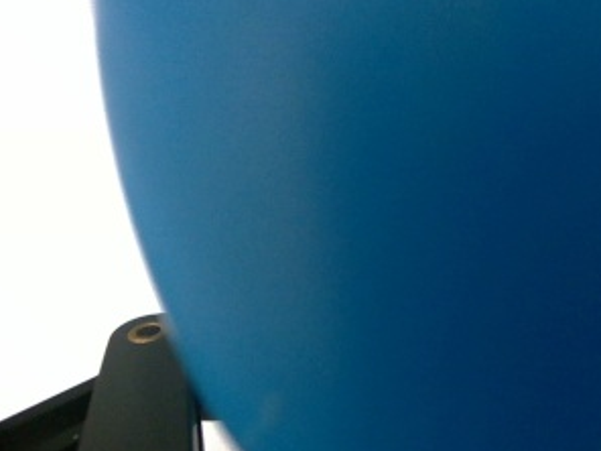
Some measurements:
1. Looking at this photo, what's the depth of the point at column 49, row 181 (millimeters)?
Close to 248 mm.
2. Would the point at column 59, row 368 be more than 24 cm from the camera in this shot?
No
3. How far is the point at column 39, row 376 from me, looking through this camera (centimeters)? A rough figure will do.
Approximately 18 cm.
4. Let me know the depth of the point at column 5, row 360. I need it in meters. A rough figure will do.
Its depth is about 0.18 m.
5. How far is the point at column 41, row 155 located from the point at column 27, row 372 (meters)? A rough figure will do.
Roughly 0.13 m in a straight line.
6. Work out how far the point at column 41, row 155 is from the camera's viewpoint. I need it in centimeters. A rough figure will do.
It's about 26 cm away.
